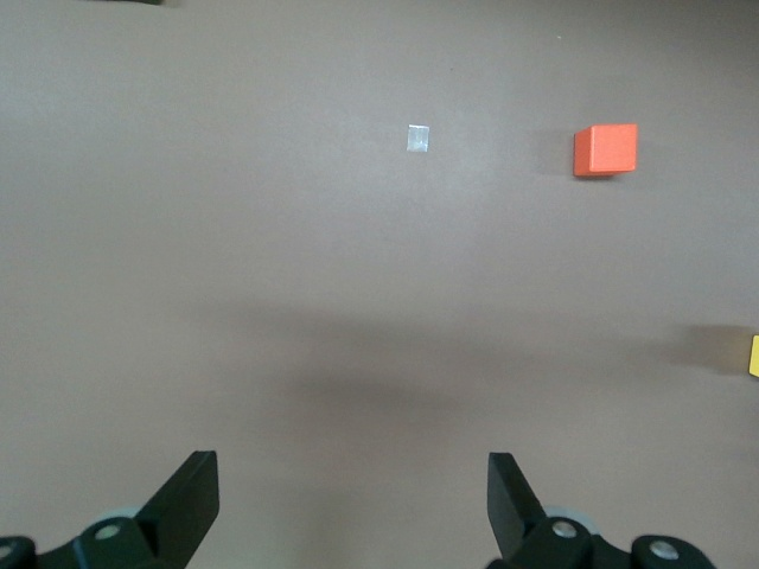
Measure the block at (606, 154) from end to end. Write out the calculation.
Physical span ≈ 5.4 cm
Edges: (606, 125), (606, 176)
Span in the image = 176 − 125 = 51 px
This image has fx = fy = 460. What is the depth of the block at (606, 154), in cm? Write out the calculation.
Distance = focal length × physical span ÷ span in the image = 460 × 5.4 ÷ 51 = 48.7 cm
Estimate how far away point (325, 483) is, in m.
0.610
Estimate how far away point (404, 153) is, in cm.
54.5
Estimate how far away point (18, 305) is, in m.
0.587
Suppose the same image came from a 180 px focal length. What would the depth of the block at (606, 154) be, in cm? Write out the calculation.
Distance = focal length × physical span ÷ span in the image = 180 × 5.4 ÷ 51 = 19.1 cm
